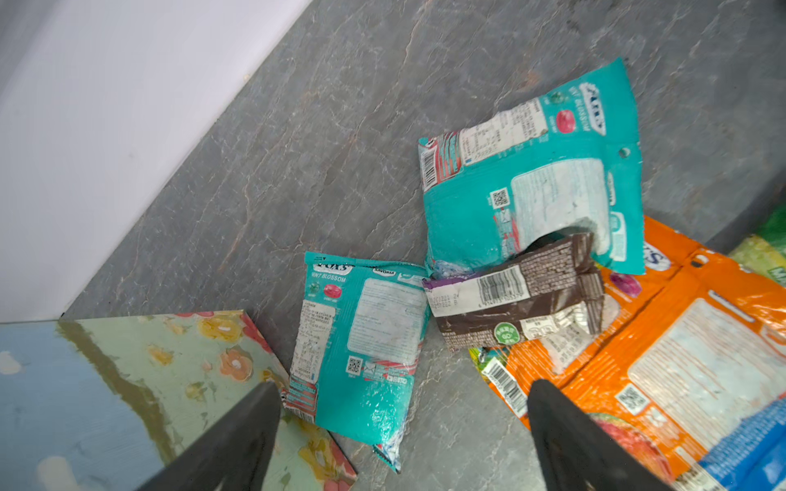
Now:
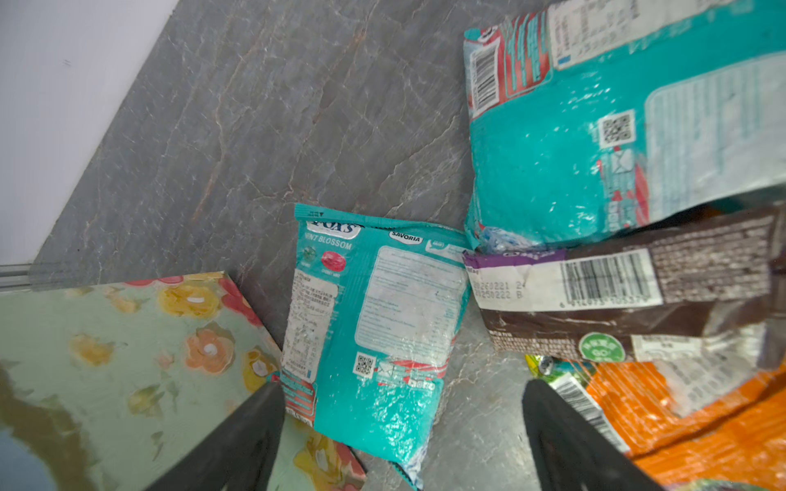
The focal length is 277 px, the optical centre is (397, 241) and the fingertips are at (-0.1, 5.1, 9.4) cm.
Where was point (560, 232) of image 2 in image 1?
[478, 260]
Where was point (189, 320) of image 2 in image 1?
[220, 342]
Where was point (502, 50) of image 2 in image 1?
[437, 153]
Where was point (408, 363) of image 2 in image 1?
[386, 363]
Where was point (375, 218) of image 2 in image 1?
[363, 260]
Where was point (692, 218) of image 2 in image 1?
[539, 246]
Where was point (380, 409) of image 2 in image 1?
[365, 400]
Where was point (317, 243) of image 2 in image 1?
[320, 279]
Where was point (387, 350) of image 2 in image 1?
[371, 353]
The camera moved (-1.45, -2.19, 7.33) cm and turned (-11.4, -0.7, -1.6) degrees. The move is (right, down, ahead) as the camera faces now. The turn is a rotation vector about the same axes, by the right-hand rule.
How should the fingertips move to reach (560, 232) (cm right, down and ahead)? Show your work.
Same point in image 1: (478, 260)
Lens distortion: small
With the camera's turn undone = (478, 260) rotated by (11.4, 0.7, 1.6) degrees = (482, 207)
Parallax in x = 482 − 560 = -78 px
Pixels from centre = 482 − 397 = 85 px
Depth = (focal length × move right − pixels from centre × move ahead) ÷ parallax = (277 × (-1.45) − 85 × 7.33) ÷ (-78) = (-401.65 − 623.05) ÷ (-78) = -1024.7 ÷ (-78) = 13.1 cm
Right of the camera = (x − centre x) × depth ÷ focal length = (560 − 397) × 13.1 ÷ 277 = 7.7 cm
Down from the camera = (y − centre y) × depth ÷ focal length = (232 − 241) × 13.1 ÷ 277 = -0.4 cm
Offset = (right, down, depth) − fingertips = (7.7, -0.4, 13.1) − (-0.1, 5.1, 9.4) = (7.8, -5.5, 3.7) cm
Would closing now pinch that exact spot? no
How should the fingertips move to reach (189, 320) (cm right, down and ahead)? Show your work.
Same point in image 1: (220, 342)
Lens distortion: small
With the camera's turn undone = (220, 342) rotated by (11.4, 0.7, 1.6) degrees = (231, 278)
Parallax in x = 231 − 189 = 42 px
Pixels from centre = 231 − 397 = -166 px
Depth = (focal length × move right − pixels from centre × move ahead) ÷ parallax = (277 × (-1.45) − (-166) × 7.33) ÷ 42 = (-401.65 − (-1216.78)) ÷ 42 = 815.13 ÷ 42 = 19.4 cm
Right of the camera ≈ -14.7 cm
Down from the camera ≈ 5.2 cm
Offset = (right, down, depth) − fingertips = (-14.7, 5.2, 19.4) − (-0.1, 5.1, 9.4) = (-14.6, 0.1, 10.0) cm
Would closing now pinch that exact spot? no
